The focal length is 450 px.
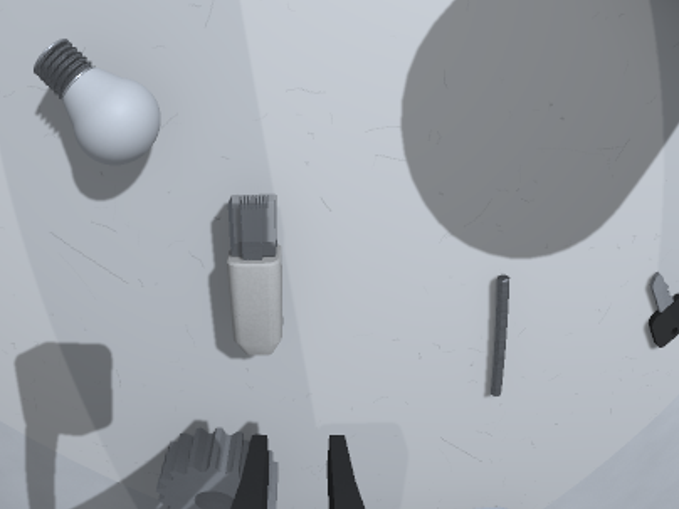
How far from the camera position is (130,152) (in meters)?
0.093

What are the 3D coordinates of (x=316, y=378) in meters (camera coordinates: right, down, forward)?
(-0.007, 0.042, 0.147)

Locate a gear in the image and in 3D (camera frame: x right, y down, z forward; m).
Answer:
[207,471], at (-0.045, 0.075, 0.138)

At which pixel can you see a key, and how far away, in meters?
(668, 313), 0.145 meters

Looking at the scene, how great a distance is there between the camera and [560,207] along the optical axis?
12.6 centimetres

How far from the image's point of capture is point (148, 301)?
0.129 meters

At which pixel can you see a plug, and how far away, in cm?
[254,274], 11.2 cm

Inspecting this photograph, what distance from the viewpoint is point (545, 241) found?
0.131 metres

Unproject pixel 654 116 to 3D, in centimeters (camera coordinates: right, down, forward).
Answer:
(10.0, -4.6, 11.5)

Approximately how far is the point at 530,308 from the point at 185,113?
12.1cm

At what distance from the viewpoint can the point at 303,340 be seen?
140mm

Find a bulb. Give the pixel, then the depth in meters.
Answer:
(101,104), 0.085 meters

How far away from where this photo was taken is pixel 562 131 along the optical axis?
116 millimetres

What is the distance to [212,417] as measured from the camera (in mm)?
152

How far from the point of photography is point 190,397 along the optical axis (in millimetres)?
147
